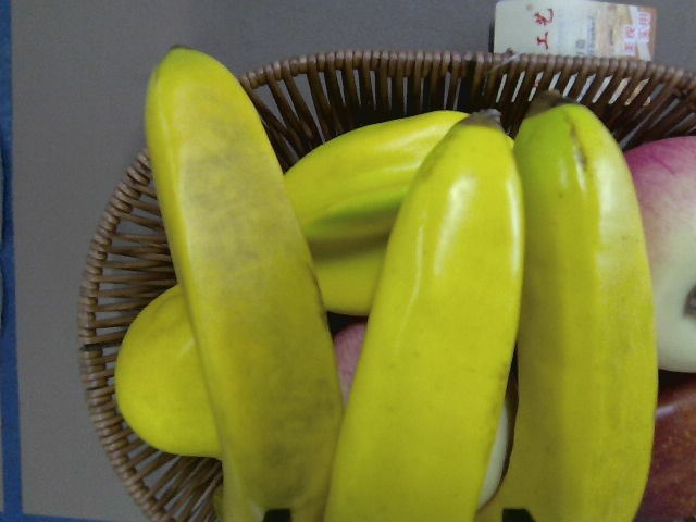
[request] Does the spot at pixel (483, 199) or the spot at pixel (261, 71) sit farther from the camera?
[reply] spot at pixel (261, 71)
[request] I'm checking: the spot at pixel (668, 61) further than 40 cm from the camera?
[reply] nope
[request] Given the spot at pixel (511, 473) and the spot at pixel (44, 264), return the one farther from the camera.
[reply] spot at pixel (44, 264)
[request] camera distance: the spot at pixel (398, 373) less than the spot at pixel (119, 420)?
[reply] yep
